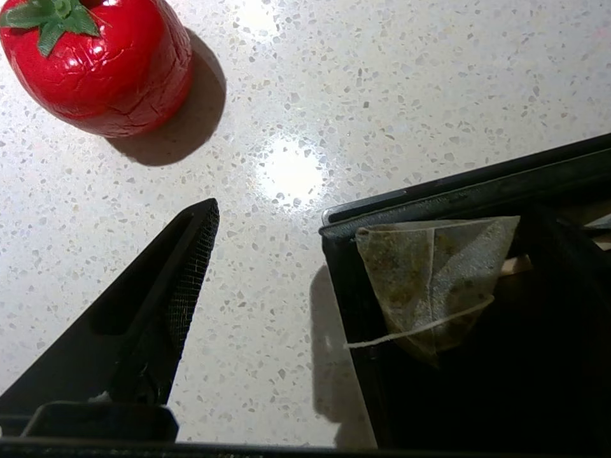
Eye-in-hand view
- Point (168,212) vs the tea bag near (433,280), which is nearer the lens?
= tea bag near (433,280)
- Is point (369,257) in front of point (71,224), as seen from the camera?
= Yes.
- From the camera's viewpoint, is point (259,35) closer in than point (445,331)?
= No.
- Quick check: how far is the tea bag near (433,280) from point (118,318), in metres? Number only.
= 0.074
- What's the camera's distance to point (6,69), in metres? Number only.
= 0.252
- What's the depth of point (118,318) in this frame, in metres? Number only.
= 0.082
